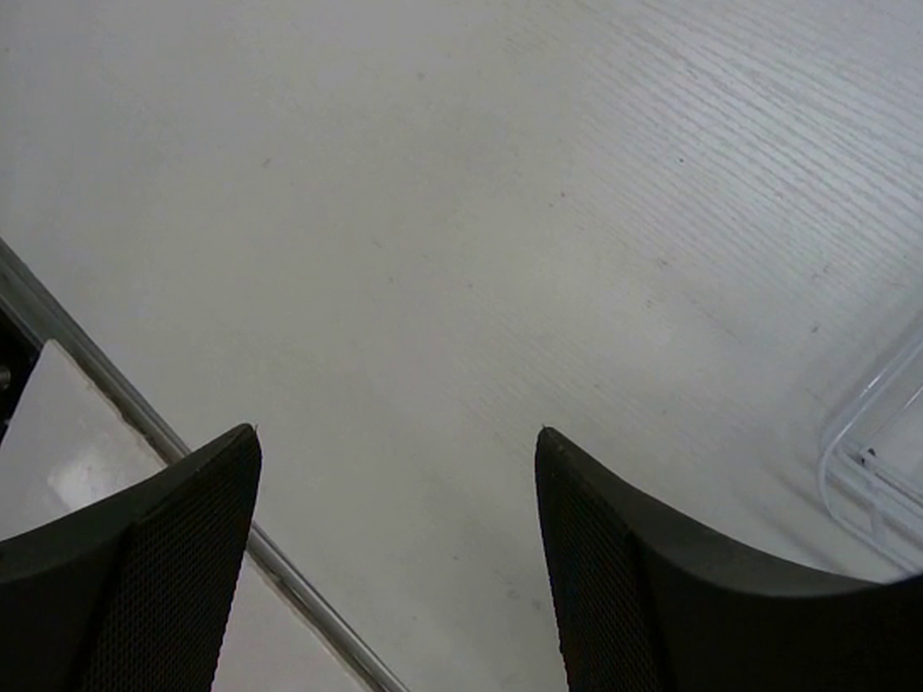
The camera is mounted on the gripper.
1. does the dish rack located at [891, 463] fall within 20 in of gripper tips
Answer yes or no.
Yes.
